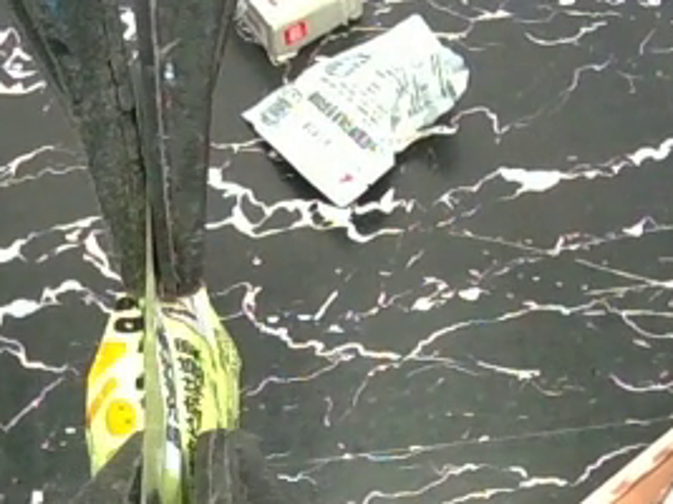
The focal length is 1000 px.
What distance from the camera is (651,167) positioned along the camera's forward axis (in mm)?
490

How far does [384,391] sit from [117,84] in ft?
1.08

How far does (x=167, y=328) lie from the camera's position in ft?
0.51

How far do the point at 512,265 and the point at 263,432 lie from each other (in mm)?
139

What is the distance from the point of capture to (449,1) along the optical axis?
1.787 feet

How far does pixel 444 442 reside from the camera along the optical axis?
43.1cm

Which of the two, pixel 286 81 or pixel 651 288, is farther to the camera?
pixel 286 81

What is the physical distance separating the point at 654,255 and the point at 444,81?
125mm

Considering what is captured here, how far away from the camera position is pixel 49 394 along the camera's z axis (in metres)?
0.45

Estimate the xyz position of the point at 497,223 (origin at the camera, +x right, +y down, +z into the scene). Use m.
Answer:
(0.075, -0.013, 0.481)

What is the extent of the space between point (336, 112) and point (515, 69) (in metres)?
0.10

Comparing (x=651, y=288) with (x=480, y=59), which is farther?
(x=480, y=59)

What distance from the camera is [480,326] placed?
0.46 m

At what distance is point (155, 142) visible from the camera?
135 mm

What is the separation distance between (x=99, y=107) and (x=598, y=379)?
351 millimetres

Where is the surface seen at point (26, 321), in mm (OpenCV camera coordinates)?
(-151, 33, 469)

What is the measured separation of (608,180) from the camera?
19.20 inches

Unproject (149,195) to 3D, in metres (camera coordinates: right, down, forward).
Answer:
(-0.027, -0.008, 0.142)

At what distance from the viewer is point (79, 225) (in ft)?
1.62

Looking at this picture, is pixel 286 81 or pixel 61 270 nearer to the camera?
pixel 61 270

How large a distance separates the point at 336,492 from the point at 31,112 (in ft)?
0.87
